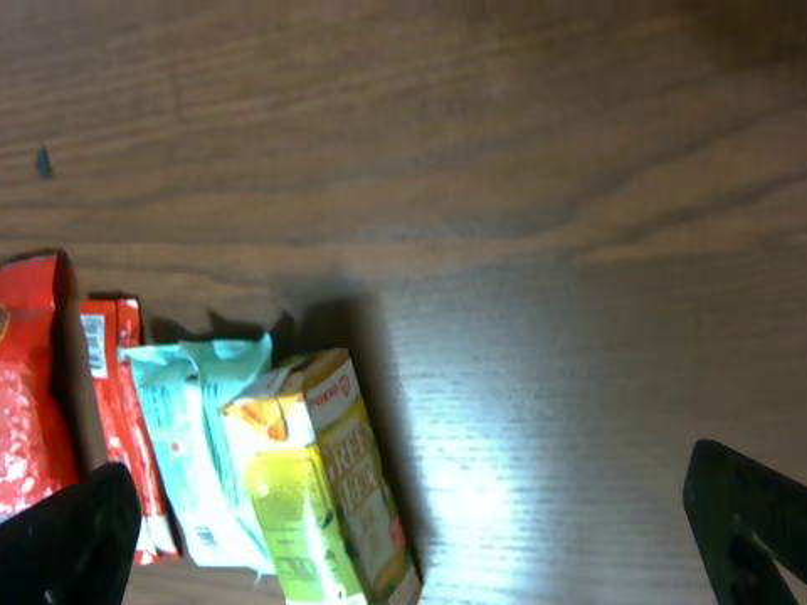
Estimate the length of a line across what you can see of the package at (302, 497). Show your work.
Real size ≈ 5.7 cm
Edges: (256, 512), (380, 473)
Size in pixels = √((380 − 256)² + (512 − 473)²) = 130 px
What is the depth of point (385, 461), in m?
0.263
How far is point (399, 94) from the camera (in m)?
0.225
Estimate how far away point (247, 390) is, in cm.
22.5
